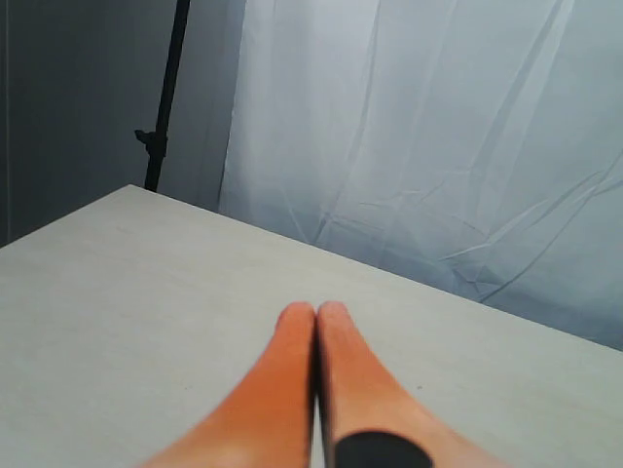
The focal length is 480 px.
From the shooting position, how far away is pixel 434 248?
0.755 metres

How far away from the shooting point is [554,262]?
71.7 centimetres

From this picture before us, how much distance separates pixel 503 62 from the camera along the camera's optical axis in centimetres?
64.2

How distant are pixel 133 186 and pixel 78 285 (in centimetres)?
27.2

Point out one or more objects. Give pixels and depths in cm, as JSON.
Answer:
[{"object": "dark stand pole", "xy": [166, 108], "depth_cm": 76.1}]

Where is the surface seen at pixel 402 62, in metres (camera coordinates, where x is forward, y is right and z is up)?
(0.672, 0.128, 0.208)

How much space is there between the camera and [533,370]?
58.1 centimetres

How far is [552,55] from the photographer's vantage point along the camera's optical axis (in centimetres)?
62.5

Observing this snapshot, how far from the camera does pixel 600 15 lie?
596mm

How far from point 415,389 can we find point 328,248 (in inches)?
13.33

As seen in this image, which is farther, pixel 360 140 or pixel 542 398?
pixel 360 140

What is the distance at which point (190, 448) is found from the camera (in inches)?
2.41

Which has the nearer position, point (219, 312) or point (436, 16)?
point (219, 312)

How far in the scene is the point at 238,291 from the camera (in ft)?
1.895

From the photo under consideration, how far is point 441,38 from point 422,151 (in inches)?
6.15

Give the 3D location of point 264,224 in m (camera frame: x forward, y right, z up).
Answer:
(0.822, -0.080, -0.022)

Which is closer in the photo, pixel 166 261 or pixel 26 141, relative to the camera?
pixel 166 261

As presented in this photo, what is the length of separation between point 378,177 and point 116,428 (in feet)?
1.625
